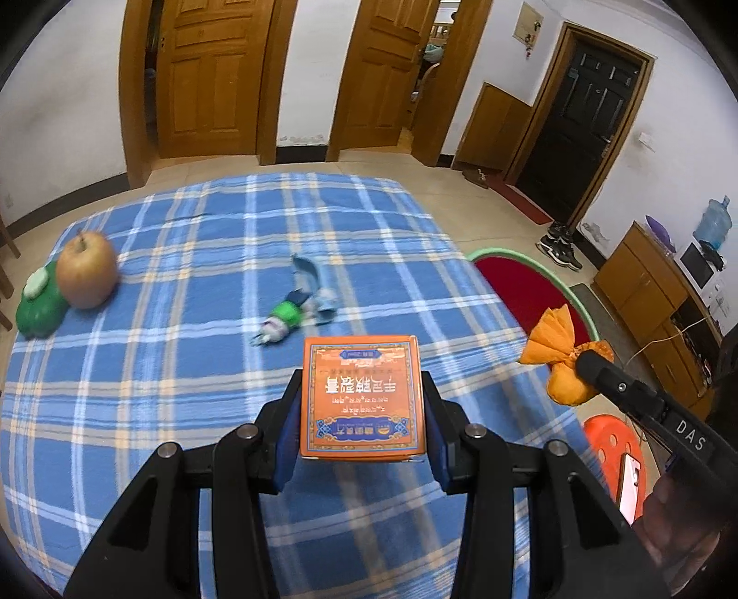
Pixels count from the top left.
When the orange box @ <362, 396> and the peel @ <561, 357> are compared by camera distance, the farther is the peel.
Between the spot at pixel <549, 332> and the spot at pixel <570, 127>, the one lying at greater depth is the spot at pixel <570, 127>.
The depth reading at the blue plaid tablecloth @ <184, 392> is 159 millimetres.
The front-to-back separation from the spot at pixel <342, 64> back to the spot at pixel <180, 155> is 264 millimetres.
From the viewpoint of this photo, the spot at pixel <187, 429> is 143 millimetres away.
